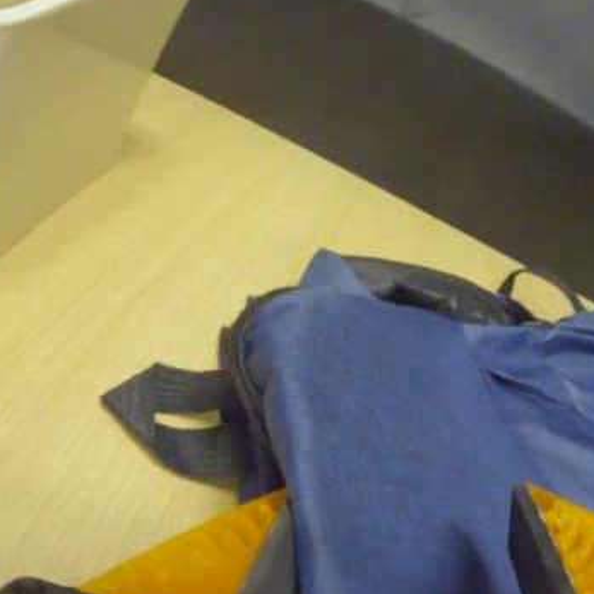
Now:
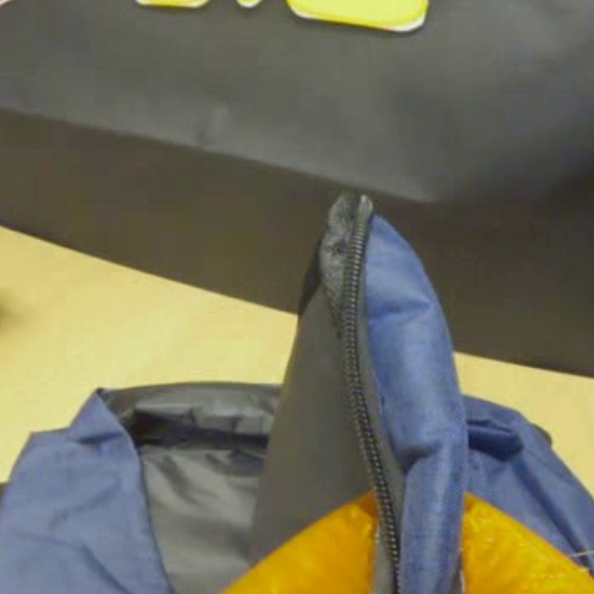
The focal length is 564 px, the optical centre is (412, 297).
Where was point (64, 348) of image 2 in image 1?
[207, 197]
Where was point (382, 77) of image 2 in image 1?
out of view
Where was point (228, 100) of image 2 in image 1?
out of view
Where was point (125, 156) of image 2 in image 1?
[300, 4]
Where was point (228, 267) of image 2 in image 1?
[371, 147]
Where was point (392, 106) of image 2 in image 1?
out of view
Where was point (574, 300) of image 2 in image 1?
out of view
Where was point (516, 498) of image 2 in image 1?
out of view
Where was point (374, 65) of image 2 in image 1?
out of view
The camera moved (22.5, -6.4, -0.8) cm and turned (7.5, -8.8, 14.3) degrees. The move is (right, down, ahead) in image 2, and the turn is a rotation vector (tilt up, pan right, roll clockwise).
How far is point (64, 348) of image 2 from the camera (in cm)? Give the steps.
Same point in image 1: (207, 197)
Lens distortion: too large to triangulate
Depth by eye ≈ 46.2 cm
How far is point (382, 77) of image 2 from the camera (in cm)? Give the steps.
Same point in image 1: out of view, so can't triangulate
Depth by eye ≈ 50.9 cm
